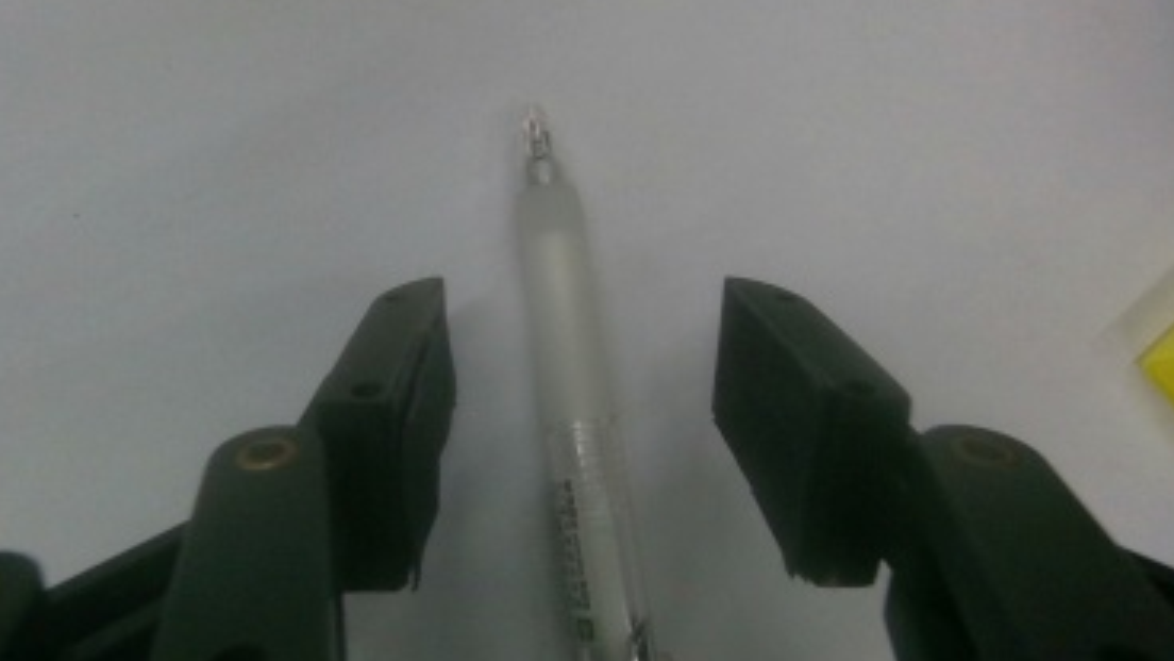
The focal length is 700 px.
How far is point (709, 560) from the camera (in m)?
0.116
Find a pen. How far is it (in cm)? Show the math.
Location: (604, 589)
Edge pixels: (536, 401), (608, 387)
Span in pixels = √((608 − 536)² + (401 − 387)²) = 73 px
Physical span ≈ 1.2 cm
Distance from the camera = focal length × physical span ÷ span in pixels = 700 × 1.2 ÷ 73 = 11.5 cm
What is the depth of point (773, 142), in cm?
13.3
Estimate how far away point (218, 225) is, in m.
0.119
